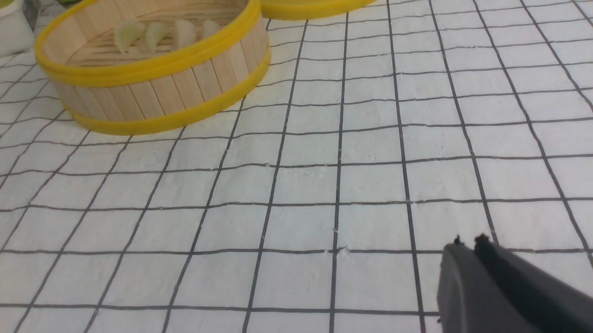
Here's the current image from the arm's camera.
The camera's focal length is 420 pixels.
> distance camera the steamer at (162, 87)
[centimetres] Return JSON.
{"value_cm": 36.3}
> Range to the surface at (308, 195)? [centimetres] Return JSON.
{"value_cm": 30.1}
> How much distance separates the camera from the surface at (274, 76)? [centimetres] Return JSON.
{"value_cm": 42.4}
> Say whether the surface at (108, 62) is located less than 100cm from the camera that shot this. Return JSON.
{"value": true}
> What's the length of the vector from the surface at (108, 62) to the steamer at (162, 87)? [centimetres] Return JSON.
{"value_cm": 12.9}
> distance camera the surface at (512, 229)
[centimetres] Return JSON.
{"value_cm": 25.4}
